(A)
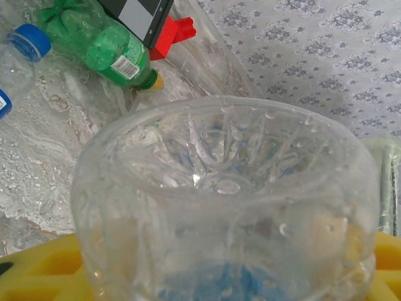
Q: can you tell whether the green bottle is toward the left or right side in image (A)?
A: Left.
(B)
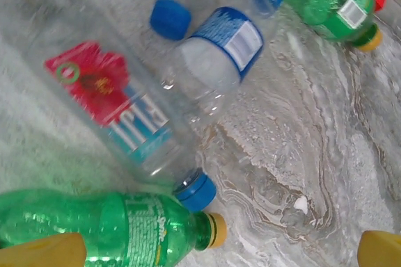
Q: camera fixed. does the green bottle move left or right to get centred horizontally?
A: Right.
